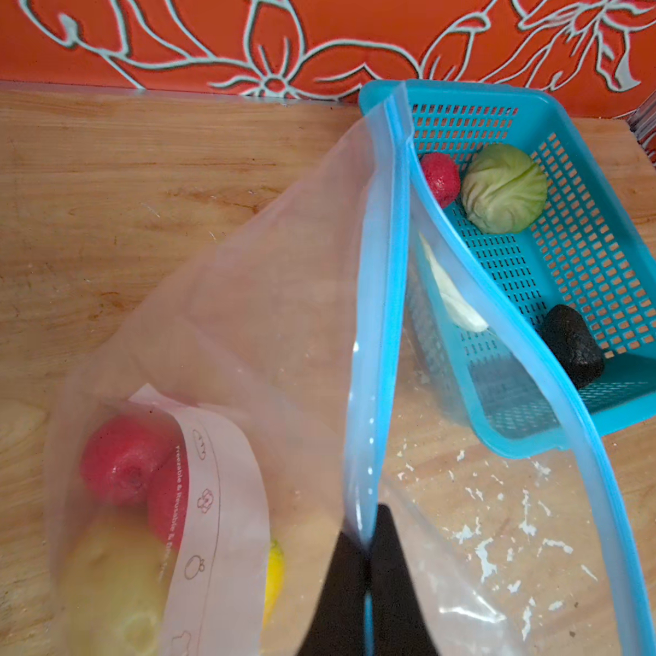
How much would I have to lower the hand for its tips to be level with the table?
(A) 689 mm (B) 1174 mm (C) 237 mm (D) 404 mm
(C)
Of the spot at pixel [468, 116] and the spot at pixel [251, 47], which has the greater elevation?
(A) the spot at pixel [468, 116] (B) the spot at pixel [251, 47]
(A)
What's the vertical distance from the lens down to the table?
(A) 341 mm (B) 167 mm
(A)
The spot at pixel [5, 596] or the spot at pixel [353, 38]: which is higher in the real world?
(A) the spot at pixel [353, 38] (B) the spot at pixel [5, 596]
(A)
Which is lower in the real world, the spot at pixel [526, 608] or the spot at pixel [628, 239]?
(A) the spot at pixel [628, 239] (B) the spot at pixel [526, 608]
(B)
